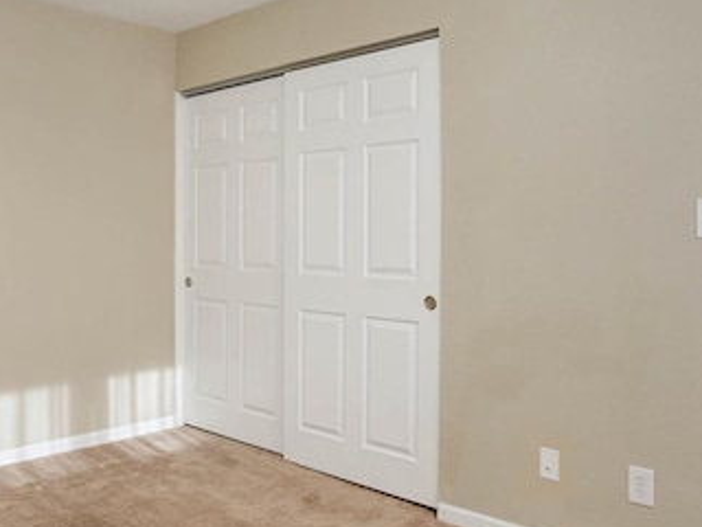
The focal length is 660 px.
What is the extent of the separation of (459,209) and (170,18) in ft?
7.02

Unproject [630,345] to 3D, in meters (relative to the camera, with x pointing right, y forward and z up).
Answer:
(0.97, 2.57, -0.29)

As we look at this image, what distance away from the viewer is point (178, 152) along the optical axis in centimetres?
416

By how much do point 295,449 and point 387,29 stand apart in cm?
220

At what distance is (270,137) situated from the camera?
373cm

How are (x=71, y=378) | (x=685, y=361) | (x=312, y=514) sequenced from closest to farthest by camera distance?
1. (x=685, y=361)
2. (x=312, y=514)
3. (x=71, y=378)

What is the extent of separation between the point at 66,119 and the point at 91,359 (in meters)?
1.39

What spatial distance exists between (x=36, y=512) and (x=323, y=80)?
2474 mm

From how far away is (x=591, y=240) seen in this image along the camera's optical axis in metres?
2.65

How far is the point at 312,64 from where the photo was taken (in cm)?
348

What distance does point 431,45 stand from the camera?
304cm

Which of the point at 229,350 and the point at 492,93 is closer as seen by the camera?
the point at 492,93

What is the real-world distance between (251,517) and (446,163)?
1.75 meters

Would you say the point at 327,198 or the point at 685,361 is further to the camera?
the point at 327,198

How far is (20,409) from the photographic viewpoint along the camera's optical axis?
133 inches

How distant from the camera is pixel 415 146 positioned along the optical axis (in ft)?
10.2

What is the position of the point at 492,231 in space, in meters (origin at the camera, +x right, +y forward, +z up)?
(0.57, 2.87, 0.14)

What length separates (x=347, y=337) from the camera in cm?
340

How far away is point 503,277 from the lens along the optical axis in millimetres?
2848

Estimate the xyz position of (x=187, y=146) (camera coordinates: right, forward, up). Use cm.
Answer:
(-107, 418, 77)

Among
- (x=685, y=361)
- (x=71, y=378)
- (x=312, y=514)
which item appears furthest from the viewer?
(x=71, y=378)

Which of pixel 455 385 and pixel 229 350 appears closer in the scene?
pixel 455 385

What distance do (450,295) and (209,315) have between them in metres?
1.74
